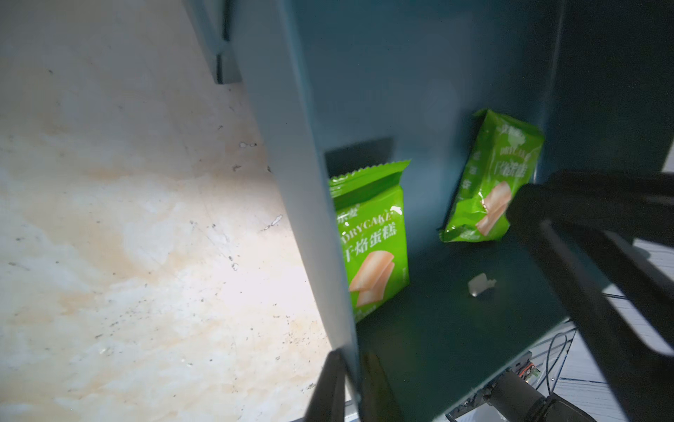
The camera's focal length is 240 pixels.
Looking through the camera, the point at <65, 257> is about 5.0 inches away.
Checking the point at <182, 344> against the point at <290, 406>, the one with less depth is the point at <182, 344>.
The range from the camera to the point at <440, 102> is 5.1 inches.
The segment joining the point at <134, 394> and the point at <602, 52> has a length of 13.5 inches.
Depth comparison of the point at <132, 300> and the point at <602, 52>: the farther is the point at <132, 300>.
